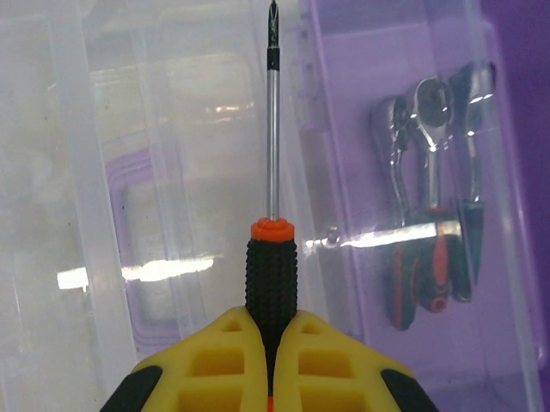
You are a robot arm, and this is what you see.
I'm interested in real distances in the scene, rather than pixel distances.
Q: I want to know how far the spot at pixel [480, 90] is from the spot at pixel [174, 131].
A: About 21.2 cm.
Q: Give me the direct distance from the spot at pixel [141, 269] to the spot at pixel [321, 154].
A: The distance is about 14.1 cm.
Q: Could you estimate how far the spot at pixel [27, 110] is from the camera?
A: Somewhere near 21.7 cm.
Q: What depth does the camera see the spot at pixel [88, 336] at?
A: That's 21.9 cm.
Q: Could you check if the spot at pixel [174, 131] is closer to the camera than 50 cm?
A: yep
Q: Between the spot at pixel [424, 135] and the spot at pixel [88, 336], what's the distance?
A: That's roughly 26.1 cm.
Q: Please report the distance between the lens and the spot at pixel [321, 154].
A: Around 22.7 cm.
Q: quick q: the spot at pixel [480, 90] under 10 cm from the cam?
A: nope
